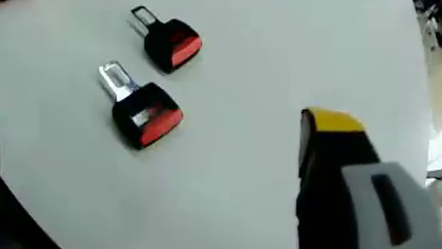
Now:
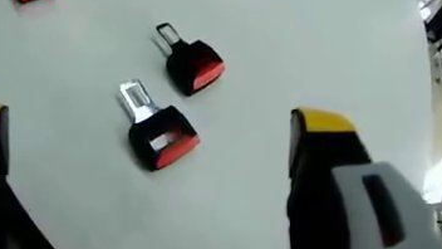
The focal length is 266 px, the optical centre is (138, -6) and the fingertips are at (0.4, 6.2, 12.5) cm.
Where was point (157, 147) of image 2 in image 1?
[139, 123]
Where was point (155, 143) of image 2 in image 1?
[137, 119]
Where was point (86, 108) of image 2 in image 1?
[68, 93]
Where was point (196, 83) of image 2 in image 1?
[174, 59]
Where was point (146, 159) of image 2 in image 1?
[130, 136]
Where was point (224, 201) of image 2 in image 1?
[216, 176]
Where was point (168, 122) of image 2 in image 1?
[150, 99]
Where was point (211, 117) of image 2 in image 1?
[193, 91]
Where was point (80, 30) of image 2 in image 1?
[58, 21]
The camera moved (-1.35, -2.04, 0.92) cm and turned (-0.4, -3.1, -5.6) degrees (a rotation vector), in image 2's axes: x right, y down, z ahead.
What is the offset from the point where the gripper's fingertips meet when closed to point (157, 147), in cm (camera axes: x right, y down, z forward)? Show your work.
Same point in image 1: (139, 123)
Lens distortion: too large to triangulate
Estimated depth ≈ 18.8 cm
Right of the camera ≈ 1.5 cm
Down from the camera ≈ 12.3 cm
Offset = (right, down, depth) − fingertips = (1.5, 12.3, 18.8) − (0.4, 6.2, 12.5) = (1.1, 6.1, 6.3) cm
Between the fingers? no
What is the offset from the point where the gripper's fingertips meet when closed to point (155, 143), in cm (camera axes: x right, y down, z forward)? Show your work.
Same point in image 1: (137, 119)
Lens distortion: too large to triangulate
Estimated depth ≈ 19.0 cm
Right of the camera ≈ 1.3 cm
Down from the camera ≈ 12.0 cm
Offset = (right, down, depth) − fingertips = (1.3, 12.0, 19.0) − (0.4, 6.2, 12.5) = (0.9, 5.8, 6.5) cm
Between the fingers? no
